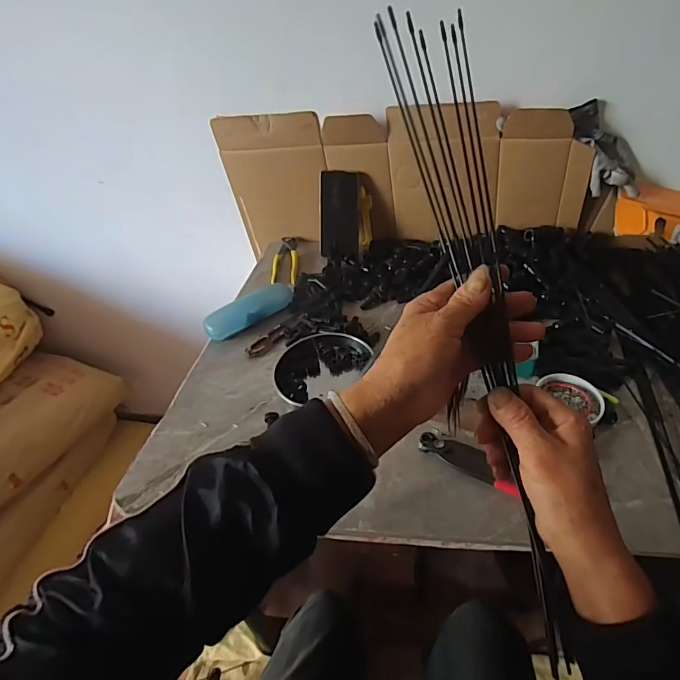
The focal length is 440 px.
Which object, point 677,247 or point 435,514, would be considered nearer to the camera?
point 435,514

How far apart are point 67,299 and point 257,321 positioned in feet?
2.805

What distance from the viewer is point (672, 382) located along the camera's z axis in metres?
0.567

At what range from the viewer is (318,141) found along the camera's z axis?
33.16 inches

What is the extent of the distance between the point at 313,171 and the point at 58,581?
77.9cm

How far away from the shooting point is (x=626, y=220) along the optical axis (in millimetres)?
743

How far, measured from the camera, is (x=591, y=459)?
28.0 cm

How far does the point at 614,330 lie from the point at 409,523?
1.516ft

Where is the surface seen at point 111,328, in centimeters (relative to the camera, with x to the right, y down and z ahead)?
(-63.6, -3.5, 138.6)

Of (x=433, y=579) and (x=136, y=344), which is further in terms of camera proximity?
(x=136, y=344)

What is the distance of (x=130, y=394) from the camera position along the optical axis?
1.422m

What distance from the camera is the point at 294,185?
0.912 meters

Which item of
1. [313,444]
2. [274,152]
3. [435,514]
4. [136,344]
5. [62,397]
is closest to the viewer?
[313,444]

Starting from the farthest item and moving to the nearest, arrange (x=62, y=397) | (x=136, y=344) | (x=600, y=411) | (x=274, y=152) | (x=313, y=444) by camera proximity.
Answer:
(x=136, y=344) > (x=62, y=397) > (x=274, y=152) > (x=600, y=411) > (x=313, y=444)

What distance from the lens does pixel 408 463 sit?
526mm

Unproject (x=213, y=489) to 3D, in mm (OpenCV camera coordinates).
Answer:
(-69, 86, 271)

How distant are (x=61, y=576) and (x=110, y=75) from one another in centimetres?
123.3

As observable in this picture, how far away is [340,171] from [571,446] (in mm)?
716

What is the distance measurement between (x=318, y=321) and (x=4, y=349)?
866 mm

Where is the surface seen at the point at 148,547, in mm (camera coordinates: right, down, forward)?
(-100, 113, 264)

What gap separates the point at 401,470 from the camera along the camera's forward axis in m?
0.520

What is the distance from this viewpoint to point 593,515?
0.853ft
